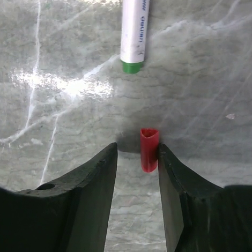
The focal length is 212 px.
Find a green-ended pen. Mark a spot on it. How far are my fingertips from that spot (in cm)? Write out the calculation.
Where the fingertips would meet: at (136, 148), depth ≈ 14.9 cm
Green-ended pen: at (134, 32), depth ≈ 10.5 cm
Forward = object depth - fingertip depth = 10.5 - 14.9 = -4.4 cm
Right of the fingertips ≈ 0.1 cm
Down from the fingertips ≈ -6.4 cm
Straight-line distance = √(forward² + right² + down²) = √((-4.4)² + 0.1² + (-6.4)²) = 7.8 cm
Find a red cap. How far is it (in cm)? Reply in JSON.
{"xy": [149, 149], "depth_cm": 14.5}
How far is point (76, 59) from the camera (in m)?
0.13
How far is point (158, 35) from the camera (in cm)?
11.4
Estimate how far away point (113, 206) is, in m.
0.19
